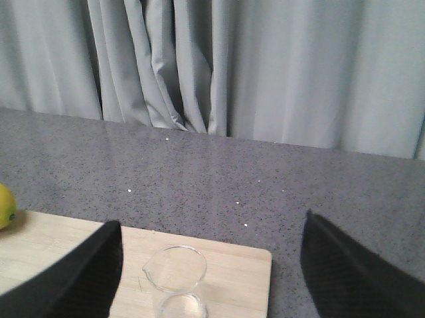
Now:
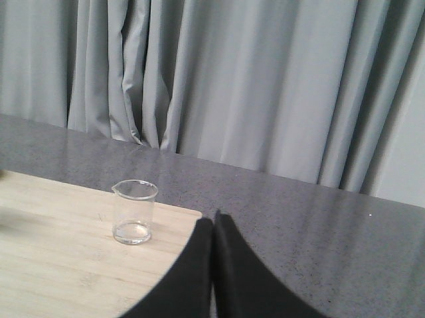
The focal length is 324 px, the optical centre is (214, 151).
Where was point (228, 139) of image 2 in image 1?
[290, 114]
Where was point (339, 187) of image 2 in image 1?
out of view
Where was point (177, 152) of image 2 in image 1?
[228, 134]
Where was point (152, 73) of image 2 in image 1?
[184, 45]
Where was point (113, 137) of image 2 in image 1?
[153, 125]
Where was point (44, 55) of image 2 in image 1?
[61, 41]
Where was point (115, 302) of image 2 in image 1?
out of view
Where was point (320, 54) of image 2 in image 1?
out of view
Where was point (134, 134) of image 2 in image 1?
[176, 120]
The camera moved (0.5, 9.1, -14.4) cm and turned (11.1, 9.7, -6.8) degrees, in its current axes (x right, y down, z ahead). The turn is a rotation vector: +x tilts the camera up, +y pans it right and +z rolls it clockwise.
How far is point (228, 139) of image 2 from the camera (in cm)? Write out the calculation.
In image 1: (290, 114)
Lens distortion: small
Corrected for the turn = (290, 114) rotated by (-11.1, -9.7, 6.8) degrees = (234, 183)
Disparity in y = 183 − 139 = 44 px
Pixels from centre = 183 − 151 = 32 px
Depth = (focal length × move down − pixels from centre × move ahead) ÷ disparity = (324 × 9.1 − 32 × (-14.4)) ÷ 44 = (2948.4 − (-460.8)) ÷ 44 = 3409.2 ÷ 44 = 77.5 cm
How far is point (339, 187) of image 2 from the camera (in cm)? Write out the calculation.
In image 1: out of view, so can't triangulate
Estimated depth ≈ 78.5 cm
